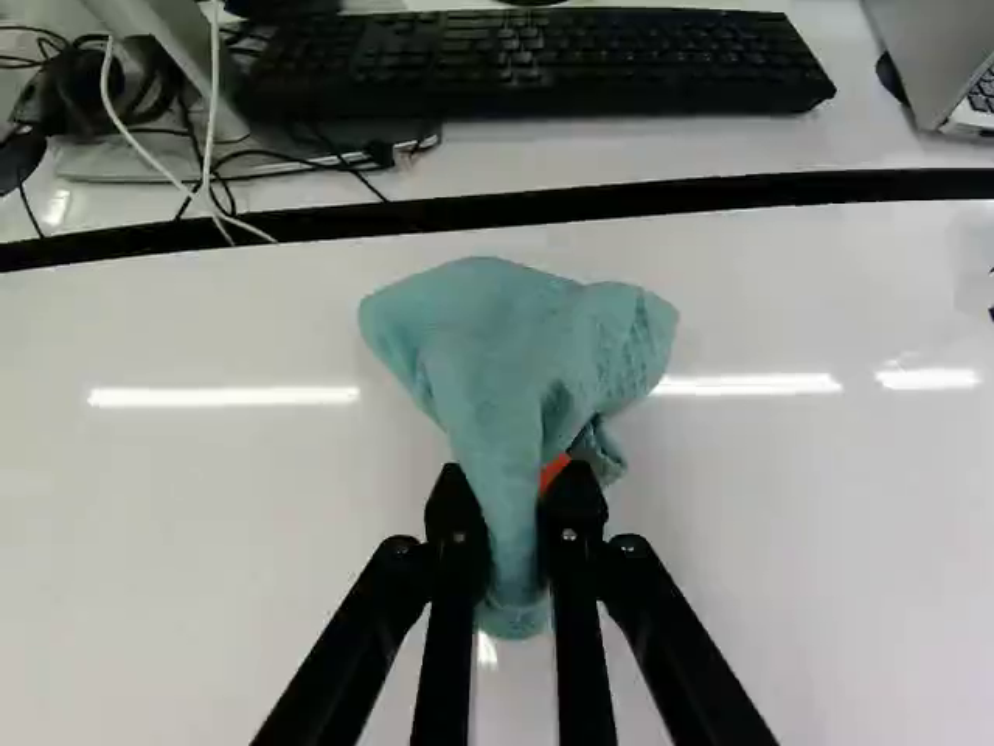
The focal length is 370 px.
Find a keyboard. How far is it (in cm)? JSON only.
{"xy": [544, 59], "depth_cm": 26.8}
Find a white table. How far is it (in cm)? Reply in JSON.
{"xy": [202, 529], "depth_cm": 20.6}
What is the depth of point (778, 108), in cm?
27.2
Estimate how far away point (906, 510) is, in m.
0.190
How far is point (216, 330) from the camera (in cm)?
25.1
